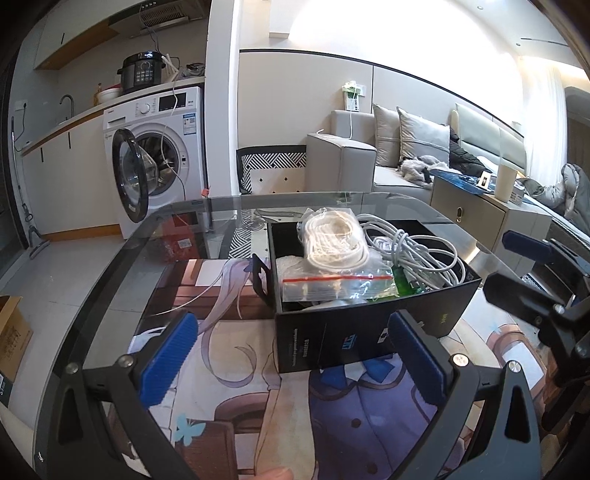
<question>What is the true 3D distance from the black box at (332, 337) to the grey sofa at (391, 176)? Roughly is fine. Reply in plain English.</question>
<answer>It's about 126 centimetres.</answer>
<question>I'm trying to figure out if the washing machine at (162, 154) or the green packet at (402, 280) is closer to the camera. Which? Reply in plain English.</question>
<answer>The green packet is nearer.</answer>
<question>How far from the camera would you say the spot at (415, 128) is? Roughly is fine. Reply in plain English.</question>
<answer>122 centimetres from the camera.</answer>
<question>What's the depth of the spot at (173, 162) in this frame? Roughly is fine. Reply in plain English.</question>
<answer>It's about 102 centimetres away.</answer>
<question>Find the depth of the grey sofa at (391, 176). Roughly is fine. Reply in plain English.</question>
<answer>It's 119 centimetres away.</answer>
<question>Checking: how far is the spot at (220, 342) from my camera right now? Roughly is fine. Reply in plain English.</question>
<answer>I'd say 18 centimetres.</answer>
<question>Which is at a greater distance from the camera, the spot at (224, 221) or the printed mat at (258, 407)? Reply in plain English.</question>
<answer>It would be the spot at (224, 221).</answer>
